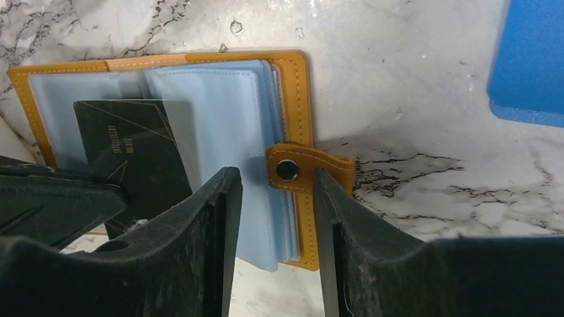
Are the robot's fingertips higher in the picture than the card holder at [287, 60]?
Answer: No.
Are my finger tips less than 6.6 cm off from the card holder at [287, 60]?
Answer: yes
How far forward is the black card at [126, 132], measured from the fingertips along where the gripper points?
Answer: Close to 2.9 cm.
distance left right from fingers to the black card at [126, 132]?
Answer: 7.2 cm to the left or so.
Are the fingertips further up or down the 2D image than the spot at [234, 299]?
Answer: The fingertips are further up in the 2D image.
